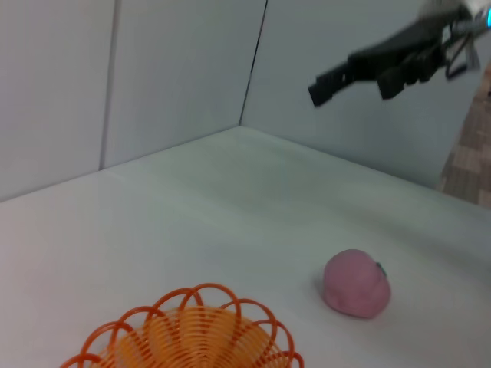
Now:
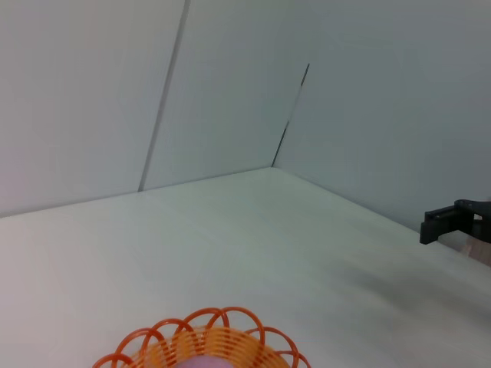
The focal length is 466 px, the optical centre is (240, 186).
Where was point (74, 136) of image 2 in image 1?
[16, 122]
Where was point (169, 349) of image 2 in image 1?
[141, 338]
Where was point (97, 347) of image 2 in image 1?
[67, 344]
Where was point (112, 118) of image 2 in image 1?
[55, 96]
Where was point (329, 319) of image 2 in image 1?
[308, 278]
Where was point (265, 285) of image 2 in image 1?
[241, 252]
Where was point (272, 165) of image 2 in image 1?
[239, 125]
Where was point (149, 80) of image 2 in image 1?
[91, 51]
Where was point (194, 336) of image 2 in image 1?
[166, 320]
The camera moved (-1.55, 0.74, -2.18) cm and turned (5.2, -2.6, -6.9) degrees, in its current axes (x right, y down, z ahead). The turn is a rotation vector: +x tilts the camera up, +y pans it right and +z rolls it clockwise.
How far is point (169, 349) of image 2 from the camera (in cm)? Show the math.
Match in image 1: (141, 338)
Lens distortion: small
Without the rotation = (141, 338) rotated by (-5.2, 2.6, 6.9) degrees = (139, 372)
Disparity in x = 139 − 169 = -30 px
Pixels from centre = 139 − 240 = -101 px
Depth = (focal length × move right − pixels from centre × move ahead) ÷ disparity = (466 × (-1.55) − (-101) × (-2.18)) ÷ (-30) = (-722.3 − 220.18) ÷ (-30) = -942.48 ÷ (-30) = 31.4 cm
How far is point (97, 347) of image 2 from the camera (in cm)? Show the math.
Match in image 1: (67, 344)
Lens distortion: small
Without the rotation = (67, 344) rotated by (-5.2, 2.6, 6.9) degrees = (65, 368)
Disparity in x = 65 − 97 = -32 px
Pixels from centre = 65 − 240 = -175 px
Depth = (focal length × move right − pixels from centre × move ahead) ÷ disparity = (466 × (-1.55) − (-175) × (-2.18)) ÷ (-32) = (-722.3 − 381.5) ÷ (-32) = -1103.8 ÷ (-32) = 34.5 cm
